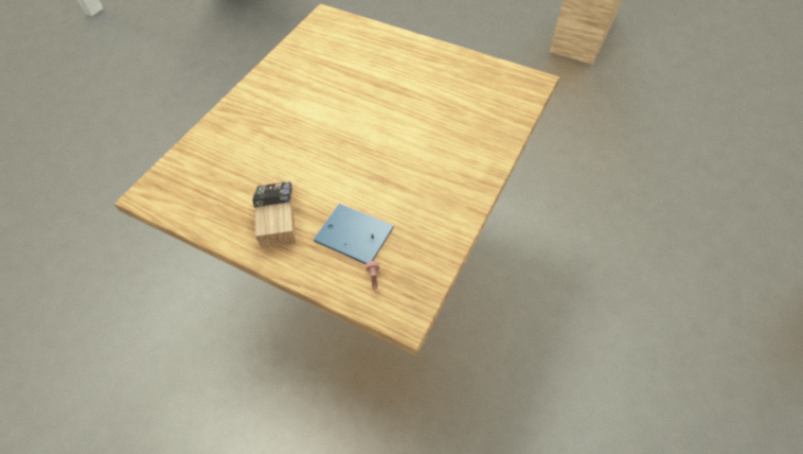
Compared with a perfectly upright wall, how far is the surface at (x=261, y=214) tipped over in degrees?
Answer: 90 deg.
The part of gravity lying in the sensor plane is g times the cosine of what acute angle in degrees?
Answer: 55 deg.
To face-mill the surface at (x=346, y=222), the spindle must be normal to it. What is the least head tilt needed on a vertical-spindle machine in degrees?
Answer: 0 deg.
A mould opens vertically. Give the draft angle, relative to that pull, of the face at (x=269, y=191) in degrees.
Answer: 57 deg.
